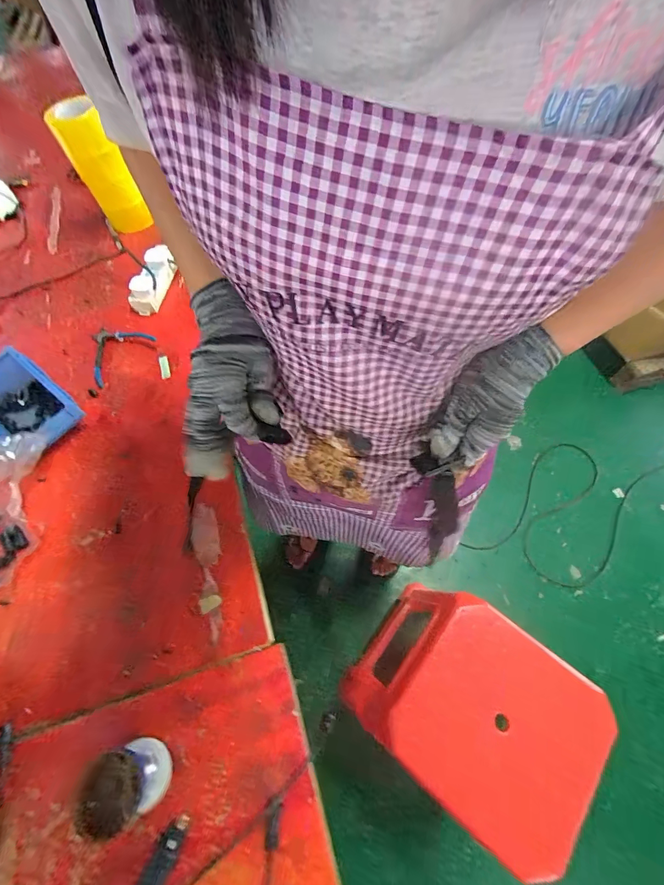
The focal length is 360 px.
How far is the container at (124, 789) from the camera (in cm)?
37.4
